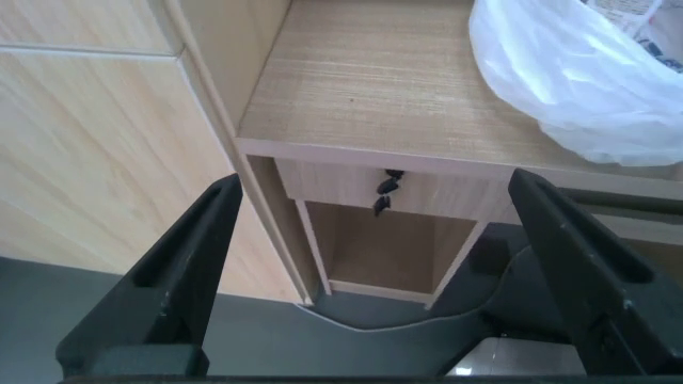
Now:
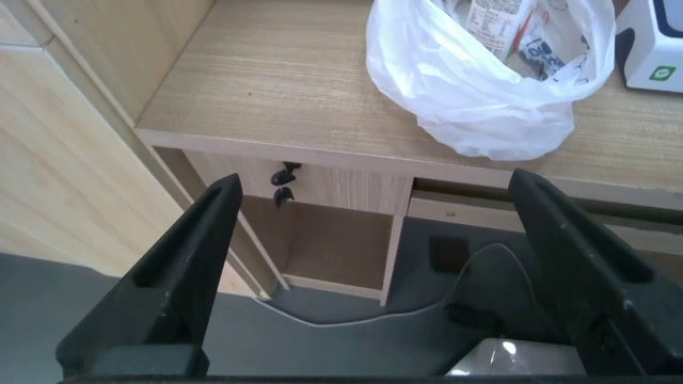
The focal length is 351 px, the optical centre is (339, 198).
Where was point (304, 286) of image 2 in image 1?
[349, 291]
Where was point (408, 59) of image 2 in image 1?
[540, 64]
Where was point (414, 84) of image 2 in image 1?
[556, 90]
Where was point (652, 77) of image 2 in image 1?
out of view
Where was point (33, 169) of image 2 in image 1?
[111, 180]
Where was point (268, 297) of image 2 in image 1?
[311, 302]
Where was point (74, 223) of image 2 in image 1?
[132, 233]
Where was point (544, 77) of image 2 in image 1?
hidden
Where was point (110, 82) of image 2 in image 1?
[221, 90]
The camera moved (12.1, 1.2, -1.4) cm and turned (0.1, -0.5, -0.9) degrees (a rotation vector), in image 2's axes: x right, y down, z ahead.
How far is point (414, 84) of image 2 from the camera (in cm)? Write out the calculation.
Same point in image 1: (556, 90)
Lens distortion: small
Without the rotation = (556, 90) rotated by (-0.1, 0.5, 0.9) degrees = (562, 94)
Parallax in x = 562 − 414 = 148 px
Pixels from centre = 562 − 339 = 223 px
Depth = (focal length × move right − pixels from centre × move ahead) ÷ parallax = (351 × 12.1 − 223 × (-1.4)) ÷ 148 = (4247.1 − (-312.2)) ÷ 148 = 4559.3 ÷ 148 = 30.8 cm
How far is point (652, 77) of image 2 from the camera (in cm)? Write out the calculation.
Same point in image 1: out of view, so can't triangulate
Estimated depth ≈ 36.8 cm
